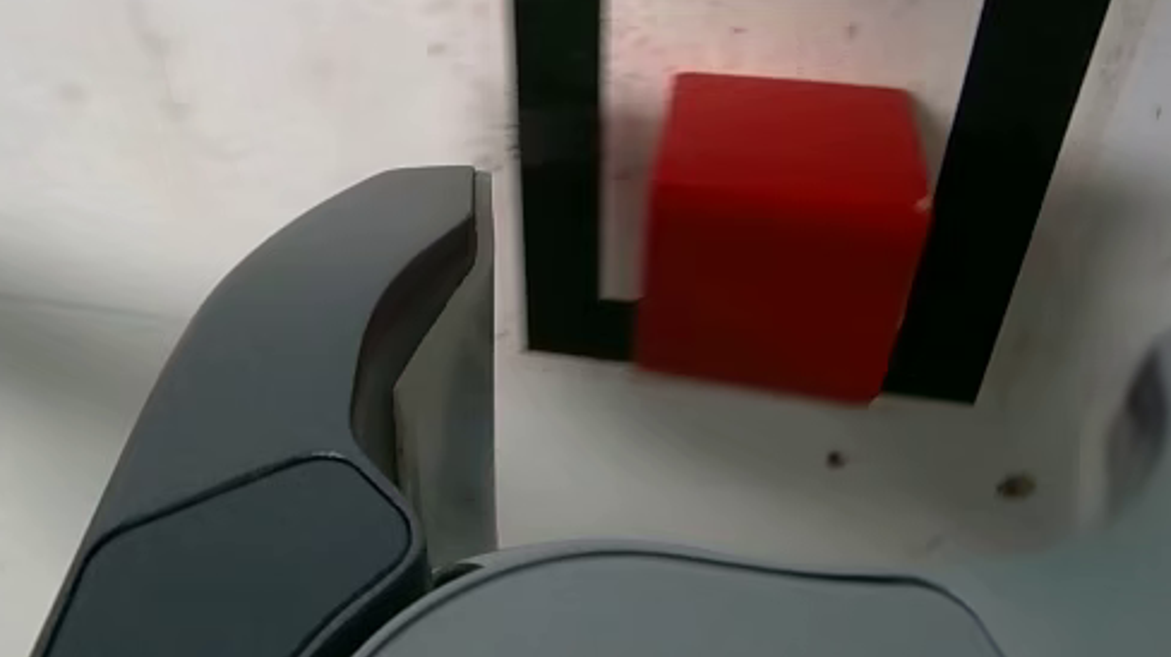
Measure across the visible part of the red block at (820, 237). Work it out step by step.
True size ≈ 3.8 cm
Endpoints: (648, 213), (919, 252)
Size in pixels = √((919 - 648)² + (252 - 213)²) = 274 px
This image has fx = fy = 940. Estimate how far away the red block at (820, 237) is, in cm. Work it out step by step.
Distance from the camera = focal length · true size / size in pixels = 940 · 3.8 / 274 = 13.0 cm
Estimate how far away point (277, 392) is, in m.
0.082
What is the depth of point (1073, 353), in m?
0.180
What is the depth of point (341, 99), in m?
0.191
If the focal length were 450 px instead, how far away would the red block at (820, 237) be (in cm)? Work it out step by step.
Distance from the camera = focal length · true size / size in pixels = 450 · 3.8 / 274 = 6.2 cm
